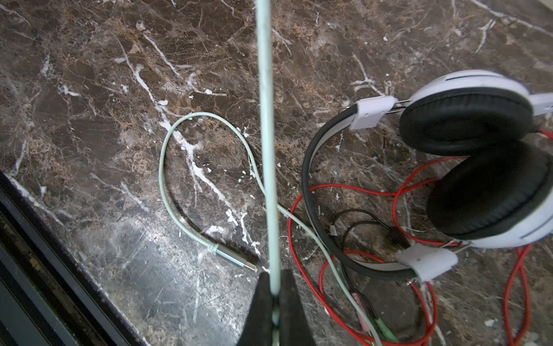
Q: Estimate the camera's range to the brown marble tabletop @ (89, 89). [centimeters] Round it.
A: Roughly 25 cm from the viewpoint.
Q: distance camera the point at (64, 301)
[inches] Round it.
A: Close to 8 in.
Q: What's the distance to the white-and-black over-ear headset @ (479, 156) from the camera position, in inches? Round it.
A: Looks like 8 in.
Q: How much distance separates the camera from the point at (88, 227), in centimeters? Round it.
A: Depth: 22 cm.
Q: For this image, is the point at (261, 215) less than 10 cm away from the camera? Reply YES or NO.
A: NO
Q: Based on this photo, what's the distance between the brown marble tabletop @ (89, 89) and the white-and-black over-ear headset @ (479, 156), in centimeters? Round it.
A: Somewhere around 46 cm.
